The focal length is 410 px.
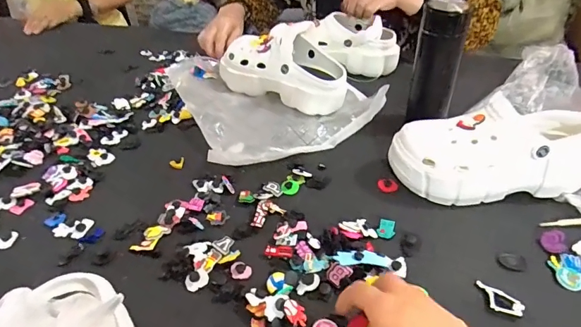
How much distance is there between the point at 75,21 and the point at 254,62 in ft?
2.359

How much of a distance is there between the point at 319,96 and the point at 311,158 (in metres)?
0.134

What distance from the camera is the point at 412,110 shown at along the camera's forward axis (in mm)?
640

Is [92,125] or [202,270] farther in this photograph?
[92,125]

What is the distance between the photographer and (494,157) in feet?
1.594

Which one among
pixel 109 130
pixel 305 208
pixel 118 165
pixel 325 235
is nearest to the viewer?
pixel 325 235

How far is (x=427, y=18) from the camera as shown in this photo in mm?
570

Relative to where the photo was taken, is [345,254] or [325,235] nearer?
[345,254]

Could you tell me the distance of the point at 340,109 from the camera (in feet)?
2.342

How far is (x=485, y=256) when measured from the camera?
453mm

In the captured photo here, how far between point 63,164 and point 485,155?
0.578 meters

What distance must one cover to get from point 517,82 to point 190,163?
0.576 metres

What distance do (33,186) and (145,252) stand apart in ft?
0.736

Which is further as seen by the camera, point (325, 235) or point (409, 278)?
point (325, 235)

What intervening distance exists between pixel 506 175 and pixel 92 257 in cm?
50.6

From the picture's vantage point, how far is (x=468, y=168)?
48.8 cm

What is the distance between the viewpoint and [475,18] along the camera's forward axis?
826 mm

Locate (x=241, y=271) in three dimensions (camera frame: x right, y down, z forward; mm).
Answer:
(-54, 120, 451)

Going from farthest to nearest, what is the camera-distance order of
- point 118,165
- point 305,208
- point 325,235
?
point 118,165 → point 305,208 → point 325,235

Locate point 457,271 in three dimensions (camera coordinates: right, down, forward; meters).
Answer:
(0.181, 0.117, 0.441)

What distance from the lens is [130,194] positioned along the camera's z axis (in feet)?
1.821

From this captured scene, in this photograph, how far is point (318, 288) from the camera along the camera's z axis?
0.426 m

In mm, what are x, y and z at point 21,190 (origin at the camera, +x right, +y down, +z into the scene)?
(-368, 37, 559)
